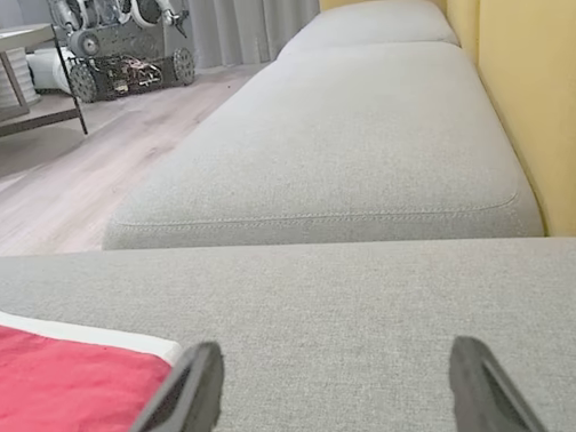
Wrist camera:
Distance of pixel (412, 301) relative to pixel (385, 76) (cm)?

about 86 centimetres

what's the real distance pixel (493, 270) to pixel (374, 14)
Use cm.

about 203 centimetres

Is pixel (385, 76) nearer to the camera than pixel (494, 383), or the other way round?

pixel (494, 383)

